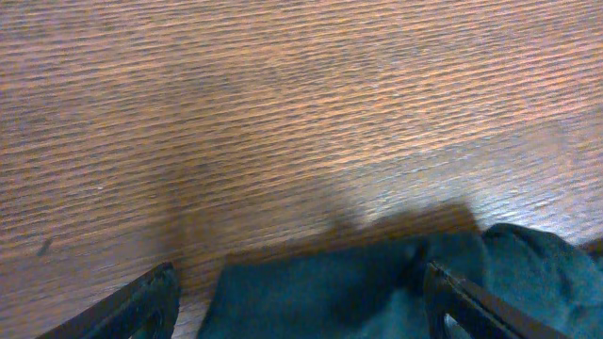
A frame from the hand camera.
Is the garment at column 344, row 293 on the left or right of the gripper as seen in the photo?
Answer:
right
